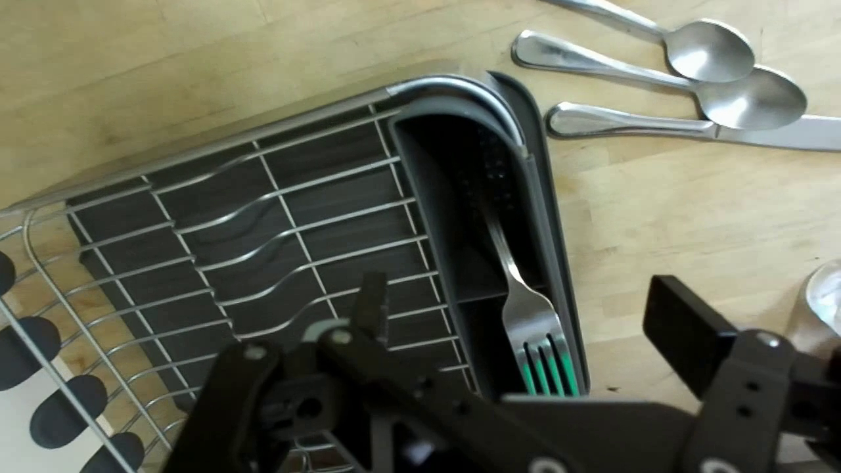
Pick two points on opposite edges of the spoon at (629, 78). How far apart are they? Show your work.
Actual span: about 19.1 cm
Endpoints: (514, 61), (805, 106)
Span in the image = sqrt((805 - 514)^2 + (106 - 61)^2) = 294 px
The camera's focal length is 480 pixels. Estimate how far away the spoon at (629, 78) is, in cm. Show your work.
Distance = focal length * actual span / span in the image = 480 * 19.1 / 294 = 31.2 cm
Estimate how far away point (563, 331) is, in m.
0.241
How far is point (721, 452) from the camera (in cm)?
7.2
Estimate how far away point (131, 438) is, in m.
0.411
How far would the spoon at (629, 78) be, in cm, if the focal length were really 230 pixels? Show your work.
Distance = focal length * actual span / span in the image = 230 * 19.1 / 294 = 14.9 cm
